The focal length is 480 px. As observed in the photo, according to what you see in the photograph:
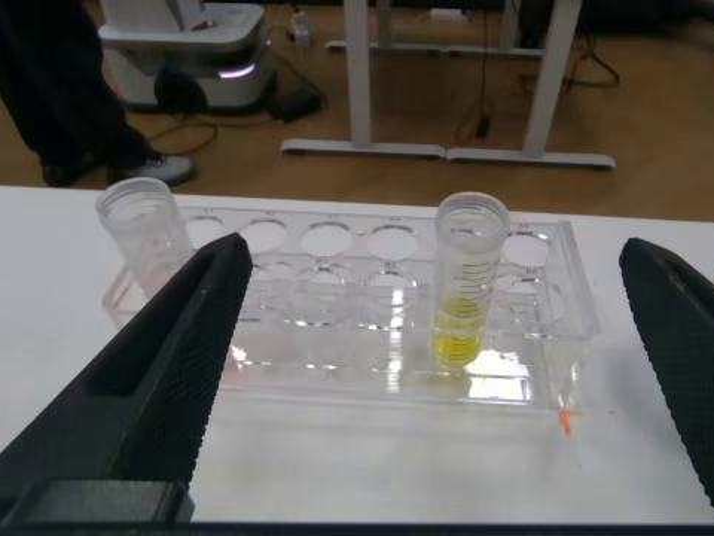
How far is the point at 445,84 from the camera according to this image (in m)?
2.132

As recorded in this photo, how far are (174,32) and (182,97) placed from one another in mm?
231

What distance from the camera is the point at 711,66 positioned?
2200mm

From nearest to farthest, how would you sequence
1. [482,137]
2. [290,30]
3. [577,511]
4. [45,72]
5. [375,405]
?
[577,511]
[375,405]
[45,72]
[482,137]
[290,30]

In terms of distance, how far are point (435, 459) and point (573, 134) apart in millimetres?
1853

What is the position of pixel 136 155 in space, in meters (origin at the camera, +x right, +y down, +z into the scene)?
(-0.702, -0.359, 1.609)

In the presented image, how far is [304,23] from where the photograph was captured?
2.468 meters

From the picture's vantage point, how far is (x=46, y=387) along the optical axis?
0.302m

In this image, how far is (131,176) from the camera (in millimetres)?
1608

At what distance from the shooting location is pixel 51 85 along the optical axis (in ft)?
4.437

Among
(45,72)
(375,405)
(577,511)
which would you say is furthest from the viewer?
(45,72)

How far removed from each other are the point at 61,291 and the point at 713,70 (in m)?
2.803

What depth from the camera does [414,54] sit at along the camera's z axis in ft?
7.789

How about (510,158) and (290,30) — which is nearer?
(510,158)

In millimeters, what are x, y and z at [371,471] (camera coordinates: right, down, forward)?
(8, 107, 253)

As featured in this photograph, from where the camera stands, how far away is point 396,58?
2337 millimetres

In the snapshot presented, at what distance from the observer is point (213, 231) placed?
0.295 metres

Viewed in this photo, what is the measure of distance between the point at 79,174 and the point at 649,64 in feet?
8.197

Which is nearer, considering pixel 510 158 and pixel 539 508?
pixel 539 508

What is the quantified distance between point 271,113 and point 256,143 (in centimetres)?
17.8

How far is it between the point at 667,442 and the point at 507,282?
0.414 ft

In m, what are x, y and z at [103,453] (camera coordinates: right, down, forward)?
(-0.040, 0.029, 0.079)

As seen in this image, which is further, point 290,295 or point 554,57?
point 554,57
